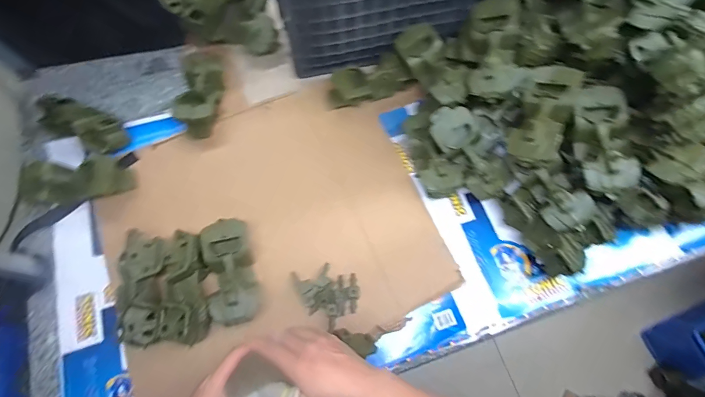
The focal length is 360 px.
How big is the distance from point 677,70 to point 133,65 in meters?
1.031

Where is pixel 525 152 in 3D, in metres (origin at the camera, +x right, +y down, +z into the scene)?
(0.280, -0.074, 0.581)

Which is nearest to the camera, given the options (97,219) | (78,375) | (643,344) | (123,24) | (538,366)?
(78,375)

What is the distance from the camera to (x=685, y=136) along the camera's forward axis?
0.513 metres

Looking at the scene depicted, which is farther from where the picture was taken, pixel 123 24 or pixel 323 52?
pixel 123 24

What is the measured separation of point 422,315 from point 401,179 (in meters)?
0.271

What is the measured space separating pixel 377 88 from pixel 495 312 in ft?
1.598

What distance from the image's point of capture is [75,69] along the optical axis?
2.781ft

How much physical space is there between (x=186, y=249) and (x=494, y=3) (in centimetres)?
67.8

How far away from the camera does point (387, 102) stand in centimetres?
78.9

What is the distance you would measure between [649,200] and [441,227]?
34.2cm

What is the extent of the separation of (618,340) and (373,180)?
4.253 feet

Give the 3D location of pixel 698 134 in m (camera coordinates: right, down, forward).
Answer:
(0.495, -0.091, 0.507)

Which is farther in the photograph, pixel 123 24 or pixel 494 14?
pixel 123 24

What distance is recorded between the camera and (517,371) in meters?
1.517

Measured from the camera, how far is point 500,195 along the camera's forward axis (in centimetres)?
66.9

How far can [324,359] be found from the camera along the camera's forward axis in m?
0.381

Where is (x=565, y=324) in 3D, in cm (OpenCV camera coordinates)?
(88.2, 52.1, 146.6)

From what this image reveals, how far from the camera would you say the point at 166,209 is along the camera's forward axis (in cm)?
72.0

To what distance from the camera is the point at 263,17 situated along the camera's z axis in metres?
0.806

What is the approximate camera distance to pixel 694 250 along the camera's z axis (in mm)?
668

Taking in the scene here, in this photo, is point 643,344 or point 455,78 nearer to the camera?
point 455,78

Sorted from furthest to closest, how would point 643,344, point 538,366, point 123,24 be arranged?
point 538,366 → point 643,344 → point 123,24
